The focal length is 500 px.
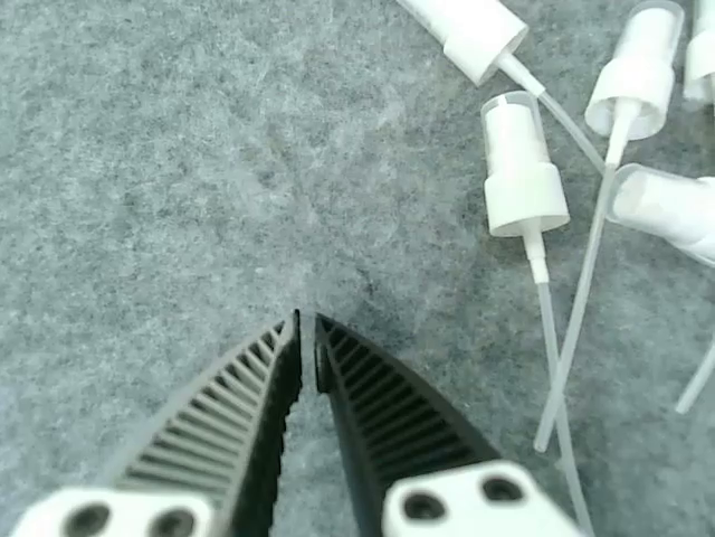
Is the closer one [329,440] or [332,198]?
[329,440]

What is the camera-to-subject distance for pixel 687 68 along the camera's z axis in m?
0.181

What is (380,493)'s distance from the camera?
0.261ft

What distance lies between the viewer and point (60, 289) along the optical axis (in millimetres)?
164

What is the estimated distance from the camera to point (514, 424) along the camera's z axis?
15.3cm

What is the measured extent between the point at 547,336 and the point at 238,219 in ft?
0.354

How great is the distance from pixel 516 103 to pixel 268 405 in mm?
131

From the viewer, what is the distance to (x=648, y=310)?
0.163m

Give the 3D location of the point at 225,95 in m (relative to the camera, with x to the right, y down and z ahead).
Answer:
(-0.048, -0.065, 0.185)

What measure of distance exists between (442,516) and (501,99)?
0.470ft

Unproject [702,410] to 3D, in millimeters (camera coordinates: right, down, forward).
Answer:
(106, 42, 154)

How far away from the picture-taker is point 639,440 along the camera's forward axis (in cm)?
15.2

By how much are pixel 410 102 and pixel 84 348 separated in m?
0.138

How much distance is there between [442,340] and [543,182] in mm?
58

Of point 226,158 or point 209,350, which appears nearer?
point 209,350

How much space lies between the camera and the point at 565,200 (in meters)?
0.173

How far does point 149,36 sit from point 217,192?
73 mm

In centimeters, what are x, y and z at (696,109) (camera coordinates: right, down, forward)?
(12.2, -5.9, 18.1)

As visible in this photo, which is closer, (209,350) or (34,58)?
(209,350)

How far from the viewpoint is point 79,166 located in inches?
6.97

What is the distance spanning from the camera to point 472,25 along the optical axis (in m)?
0.171
